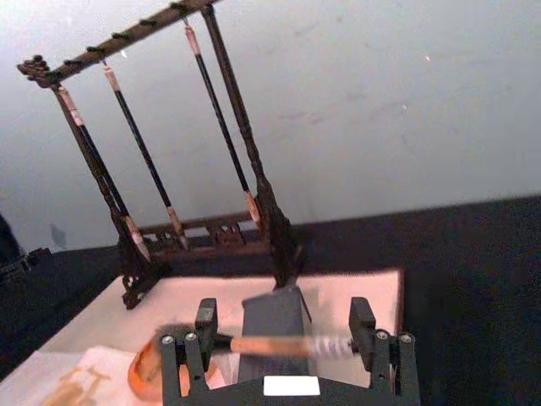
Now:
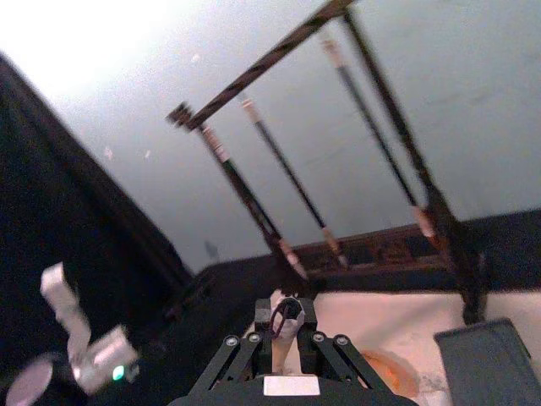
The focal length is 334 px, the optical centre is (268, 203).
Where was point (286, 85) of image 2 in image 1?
[161, 72]
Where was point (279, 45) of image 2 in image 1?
[146, 20]
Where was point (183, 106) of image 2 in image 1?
[37, 59]
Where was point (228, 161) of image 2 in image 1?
[80, 128]
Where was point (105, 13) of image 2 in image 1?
out of view
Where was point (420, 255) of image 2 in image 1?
[250, 241]
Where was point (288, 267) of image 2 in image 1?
[132, 247]
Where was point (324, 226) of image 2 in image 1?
[169, 205]
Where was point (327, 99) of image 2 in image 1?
[197, 94]
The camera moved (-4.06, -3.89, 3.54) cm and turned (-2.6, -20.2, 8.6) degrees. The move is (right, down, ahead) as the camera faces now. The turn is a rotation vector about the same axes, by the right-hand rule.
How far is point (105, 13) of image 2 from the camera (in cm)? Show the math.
In image 1: out of view, so can't triangulate
Depth ~ 66.9 cm
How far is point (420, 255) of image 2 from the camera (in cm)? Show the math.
In image 1: (250, 241)
Lens distortion: small
With the camera's turn undone = (250, 241) rotated by (2.6, 20.2, -8.6) degrees = (375, 220)
Parallax in x = 375 - 420 = -45 px
Pixels from centre = 375 - 268 = 107 px
Depth = (focal length * move right - pixels from centre * move ahead) / parallax = (334 * (-4.06) - 107 * 3.54) / (-45) = (-1356.04 - 378.78) / (-45) = -1734.82 / (-45) = 38.6 cm
